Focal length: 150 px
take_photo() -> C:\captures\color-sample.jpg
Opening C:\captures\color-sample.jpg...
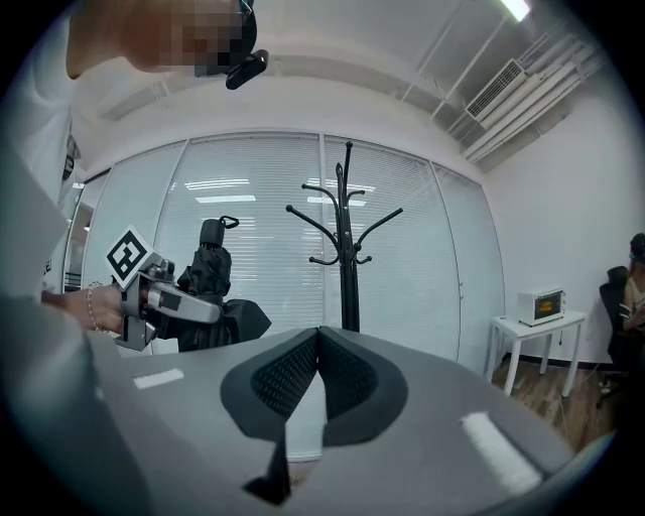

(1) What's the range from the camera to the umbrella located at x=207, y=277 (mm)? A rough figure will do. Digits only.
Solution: 196
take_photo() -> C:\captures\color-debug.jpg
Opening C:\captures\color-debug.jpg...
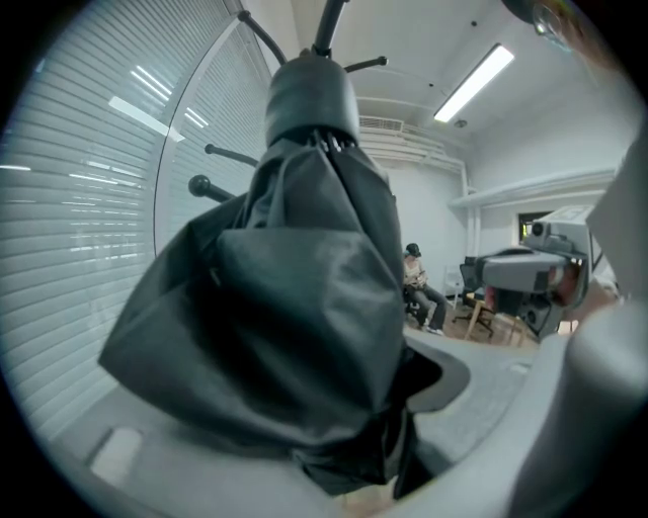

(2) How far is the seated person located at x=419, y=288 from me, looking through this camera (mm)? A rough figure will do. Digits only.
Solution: 2132
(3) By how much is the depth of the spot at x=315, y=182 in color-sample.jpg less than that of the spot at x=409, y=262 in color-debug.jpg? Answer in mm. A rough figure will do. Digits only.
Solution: 1227
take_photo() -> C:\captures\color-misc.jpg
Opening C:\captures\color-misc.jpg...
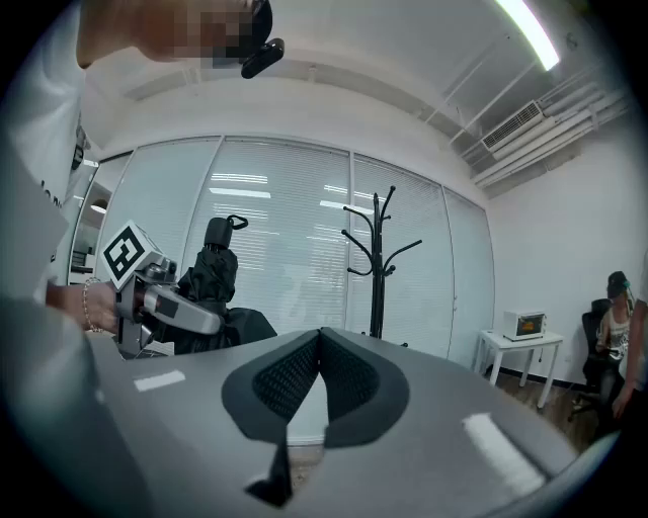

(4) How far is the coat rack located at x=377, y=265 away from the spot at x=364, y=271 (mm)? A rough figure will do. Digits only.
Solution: 409
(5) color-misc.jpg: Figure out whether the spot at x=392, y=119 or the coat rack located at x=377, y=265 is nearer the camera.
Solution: coat rack located at x=377, y=265
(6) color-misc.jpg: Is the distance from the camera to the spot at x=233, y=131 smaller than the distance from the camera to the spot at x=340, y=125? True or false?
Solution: true
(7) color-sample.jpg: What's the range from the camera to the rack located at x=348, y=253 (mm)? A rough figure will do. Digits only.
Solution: 537
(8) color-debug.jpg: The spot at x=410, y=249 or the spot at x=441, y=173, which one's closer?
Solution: spot at x=410, y=249
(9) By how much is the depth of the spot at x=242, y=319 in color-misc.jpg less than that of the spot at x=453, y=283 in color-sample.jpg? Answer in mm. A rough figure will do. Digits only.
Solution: 897
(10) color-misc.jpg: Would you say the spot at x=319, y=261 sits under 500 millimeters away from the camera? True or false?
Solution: false
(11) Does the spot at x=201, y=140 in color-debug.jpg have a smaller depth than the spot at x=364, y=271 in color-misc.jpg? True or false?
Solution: true
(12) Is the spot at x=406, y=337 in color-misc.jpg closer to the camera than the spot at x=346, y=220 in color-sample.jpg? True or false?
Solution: false
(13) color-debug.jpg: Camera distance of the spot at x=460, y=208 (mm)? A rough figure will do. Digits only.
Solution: 2632
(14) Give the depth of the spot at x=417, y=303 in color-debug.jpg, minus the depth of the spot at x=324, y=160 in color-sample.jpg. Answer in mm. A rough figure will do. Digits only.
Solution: 973
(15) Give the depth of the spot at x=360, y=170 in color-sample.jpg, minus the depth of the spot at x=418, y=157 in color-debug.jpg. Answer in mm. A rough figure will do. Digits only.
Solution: -1281
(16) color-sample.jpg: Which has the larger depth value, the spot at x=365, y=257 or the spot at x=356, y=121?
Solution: spot at x=356, y=121
